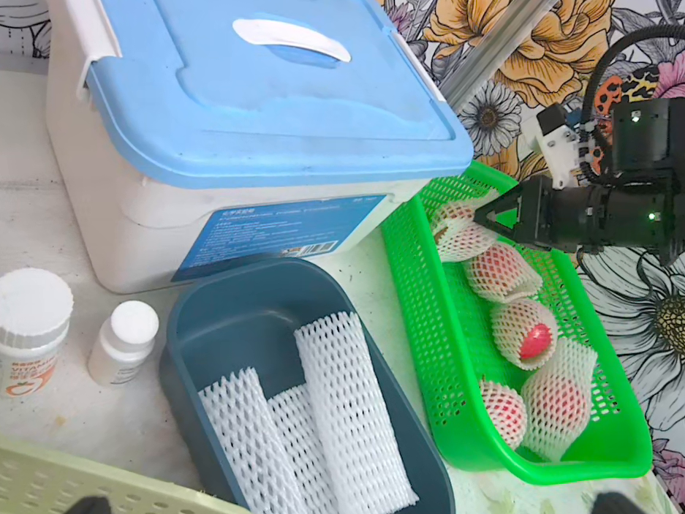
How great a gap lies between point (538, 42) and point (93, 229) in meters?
0.743

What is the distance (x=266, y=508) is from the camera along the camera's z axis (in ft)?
1.052

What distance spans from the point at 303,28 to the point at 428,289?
26.0 cm

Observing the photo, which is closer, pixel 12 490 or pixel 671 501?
pixel 12 490

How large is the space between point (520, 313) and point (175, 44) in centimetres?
45.5

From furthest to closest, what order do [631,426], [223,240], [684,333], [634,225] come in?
[684,333] → [631,426] → [634,225] → [223,240]

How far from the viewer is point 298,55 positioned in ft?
1.258

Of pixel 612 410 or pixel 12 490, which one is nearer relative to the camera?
pixel 12 490

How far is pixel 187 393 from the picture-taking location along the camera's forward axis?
31.8cm

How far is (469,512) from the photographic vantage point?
0.461m

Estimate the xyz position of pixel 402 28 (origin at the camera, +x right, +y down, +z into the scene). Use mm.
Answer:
(91, -320, 727)

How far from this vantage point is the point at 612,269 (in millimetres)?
755

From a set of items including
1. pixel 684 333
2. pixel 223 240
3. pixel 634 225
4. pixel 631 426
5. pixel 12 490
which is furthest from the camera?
pixel 684 333

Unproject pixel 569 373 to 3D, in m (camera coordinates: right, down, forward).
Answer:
(0.258, 0.122, 0.550)

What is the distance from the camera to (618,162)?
0.460 meters

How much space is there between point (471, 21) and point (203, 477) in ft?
2.428

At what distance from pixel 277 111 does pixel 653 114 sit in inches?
13.62

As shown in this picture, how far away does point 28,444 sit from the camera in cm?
24.2

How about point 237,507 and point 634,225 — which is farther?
point 634,225

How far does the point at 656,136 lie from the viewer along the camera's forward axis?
432mm

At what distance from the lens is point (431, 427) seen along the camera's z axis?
484 mm

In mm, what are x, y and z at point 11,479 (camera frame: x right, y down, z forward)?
(-167, 105, 258)

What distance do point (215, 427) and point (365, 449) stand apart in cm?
10.7
